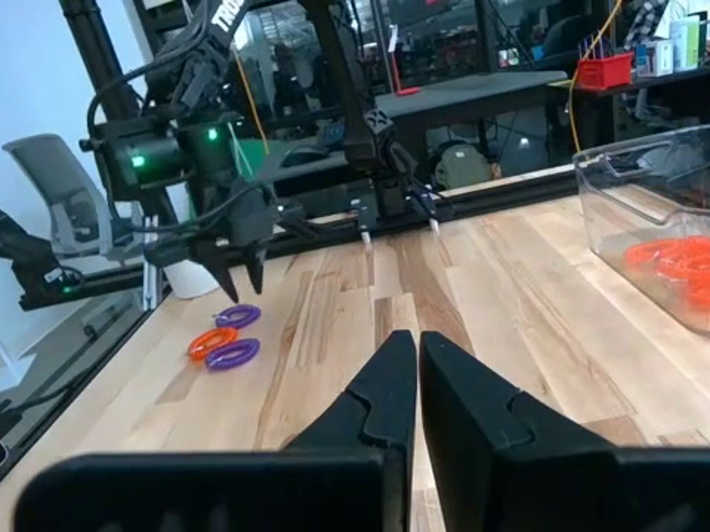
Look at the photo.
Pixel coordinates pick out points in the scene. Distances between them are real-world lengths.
distance from the spot at pixel (85, 200) to the spot at pixel (647, 107) is roughly 282cm
In this image, the depth of the spot at pixel (161, 240) is roughly 52cm.
Judging by eye, the spot at pixel (647, 107) is 228cm from the camera.
